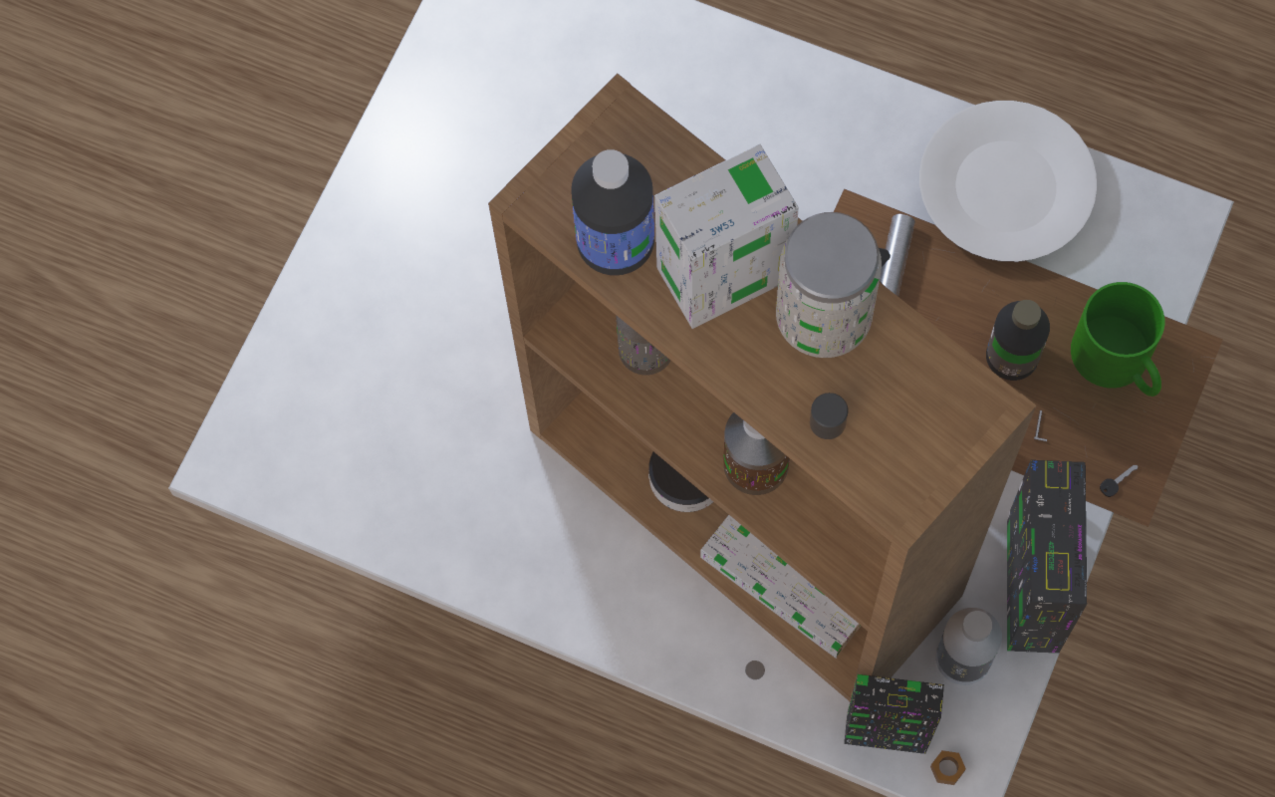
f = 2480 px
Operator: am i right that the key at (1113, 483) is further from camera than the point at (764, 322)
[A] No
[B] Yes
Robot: B
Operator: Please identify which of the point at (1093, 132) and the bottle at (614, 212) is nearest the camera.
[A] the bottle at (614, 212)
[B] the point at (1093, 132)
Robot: A
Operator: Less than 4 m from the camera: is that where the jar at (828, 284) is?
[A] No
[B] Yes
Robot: B
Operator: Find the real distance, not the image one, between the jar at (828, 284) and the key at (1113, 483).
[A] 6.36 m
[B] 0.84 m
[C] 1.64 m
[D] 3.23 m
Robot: B
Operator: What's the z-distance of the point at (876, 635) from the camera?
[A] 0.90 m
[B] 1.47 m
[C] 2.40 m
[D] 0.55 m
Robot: C
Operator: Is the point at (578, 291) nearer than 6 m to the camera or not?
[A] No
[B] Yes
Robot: B
